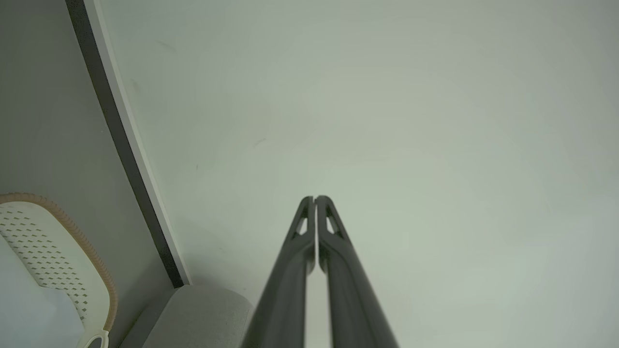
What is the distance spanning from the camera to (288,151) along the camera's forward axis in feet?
1.94

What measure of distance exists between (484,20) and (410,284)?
772 millimetres

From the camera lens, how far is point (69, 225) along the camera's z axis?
1.107 feet

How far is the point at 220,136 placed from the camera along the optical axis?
0.57 metres

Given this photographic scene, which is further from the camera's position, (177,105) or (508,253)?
(508,253)

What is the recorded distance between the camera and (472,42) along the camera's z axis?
1.516 feet

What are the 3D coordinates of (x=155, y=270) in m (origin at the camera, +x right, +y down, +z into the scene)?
(-0.498, 0.279, 0.747)

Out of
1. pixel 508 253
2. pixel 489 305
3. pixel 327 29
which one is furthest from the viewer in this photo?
pixel 489 305

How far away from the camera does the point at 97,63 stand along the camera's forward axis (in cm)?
49.0

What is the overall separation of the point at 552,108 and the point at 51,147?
3.501 ft

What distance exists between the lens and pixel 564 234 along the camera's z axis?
67.7cm

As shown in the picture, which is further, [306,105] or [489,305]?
[489,305]

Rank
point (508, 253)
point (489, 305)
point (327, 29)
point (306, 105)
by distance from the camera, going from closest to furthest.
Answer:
point (327, 29) → point (306, 105) → point (508, 253) → point (489, 305)

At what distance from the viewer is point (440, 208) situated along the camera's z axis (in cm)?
65.8

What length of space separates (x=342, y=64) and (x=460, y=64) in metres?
0.25

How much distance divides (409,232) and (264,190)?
444mm

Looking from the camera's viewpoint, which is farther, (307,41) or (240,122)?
(240,122)

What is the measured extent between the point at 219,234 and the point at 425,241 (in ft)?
2.09

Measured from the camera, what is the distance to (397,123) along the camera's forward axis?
0.55m

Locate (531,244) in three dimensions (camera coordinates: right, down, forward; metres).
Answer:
(0.692, 0.187, 0.701)

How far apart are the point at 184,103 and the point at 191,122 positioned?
4.5 cm

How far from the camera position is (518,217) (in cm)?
65.7

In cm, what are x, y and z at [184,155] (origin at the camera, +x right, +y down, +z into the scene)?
(-32.4, -7.4, 60.4)
